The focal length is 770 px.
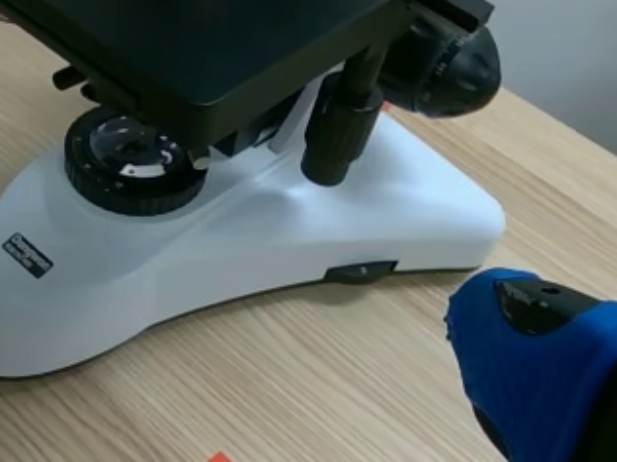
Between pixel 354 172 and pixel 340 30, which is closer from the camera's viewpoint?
pixel 340 30

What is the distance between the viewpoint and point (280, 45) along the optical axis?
0.781ft

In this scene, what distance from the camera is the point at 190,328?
15.10 inches

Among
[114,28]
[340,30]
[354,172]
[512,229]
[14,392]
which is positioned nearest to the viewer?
[114,28]

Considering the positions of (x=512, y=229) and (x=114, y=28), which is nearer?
(x=114, y=28)

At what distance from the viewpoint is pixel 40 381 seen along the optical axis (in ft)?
1.117

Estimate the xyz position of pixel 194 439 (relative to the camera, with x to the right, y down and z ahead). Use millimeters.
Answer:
(-52, 96, 343)

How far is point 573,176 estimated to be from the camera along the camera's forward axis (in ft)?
1.834

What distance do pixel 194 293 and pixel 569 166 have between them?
1.051ft

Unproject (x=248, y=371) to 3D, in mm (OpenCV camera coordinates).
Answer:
(-30, 70, 376)

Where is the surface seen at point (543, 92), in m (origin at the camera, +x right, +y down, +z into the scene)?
(0.423, -0.250, 1.468)

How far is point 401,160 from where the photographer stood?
428 millimetres

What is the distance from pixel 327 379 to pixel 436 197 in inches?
4.57

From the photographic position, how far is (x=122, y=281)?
0.323 metres

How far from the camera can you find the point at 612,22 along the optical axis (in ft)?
4.515

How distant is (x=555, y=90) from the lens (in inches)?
57.62

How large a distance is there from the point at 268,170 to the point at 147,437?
0.139 meters

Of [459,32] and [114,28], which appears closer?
[114,28]

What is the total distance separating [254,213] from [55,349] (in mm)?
111

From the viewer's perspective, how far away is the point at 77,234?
0.321m

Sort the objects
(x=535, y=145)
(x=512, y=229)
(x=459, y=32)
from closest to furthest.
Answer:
(x=459, y=32)
(x=512, y=229)
(x=535, y=145)

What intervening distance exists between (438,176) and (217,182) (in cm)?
13.8
